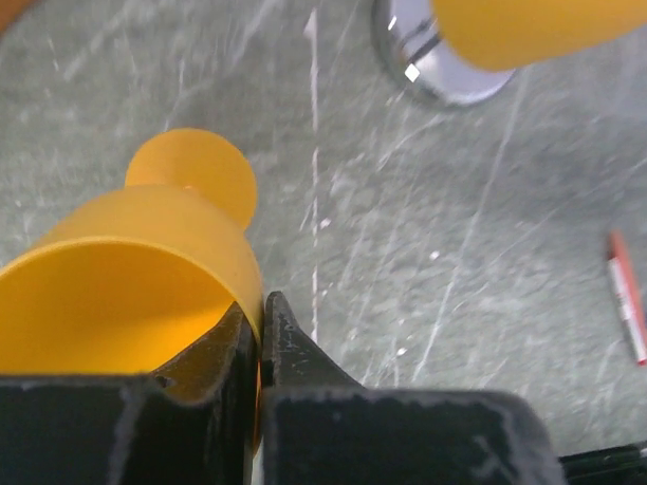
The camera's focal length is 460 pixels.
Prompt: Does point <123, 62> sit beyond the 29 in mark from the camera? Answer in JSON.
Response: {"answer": false}

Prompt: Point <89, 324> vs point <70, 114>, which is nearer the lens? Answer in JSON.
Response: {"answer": "point <89, 324>"}

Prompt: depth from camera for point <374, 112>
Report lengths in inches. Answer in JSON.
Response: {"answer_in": 15.9}

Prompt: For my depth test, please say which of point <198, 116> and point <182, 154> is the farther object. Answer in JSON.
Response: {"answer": "point <198, 116>"}

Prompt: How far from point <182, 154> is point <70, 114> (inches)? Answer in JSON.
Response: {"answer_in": 5.8}

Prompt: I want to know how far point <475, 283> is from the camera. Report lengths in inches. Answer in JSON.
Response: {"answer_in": 17.8}

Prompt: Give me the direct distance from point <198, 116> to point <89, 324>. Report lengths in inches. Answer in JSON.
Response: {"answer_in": 9.4}

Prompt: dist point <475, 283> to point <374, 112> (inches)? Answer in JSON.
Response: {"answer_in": 7.5}

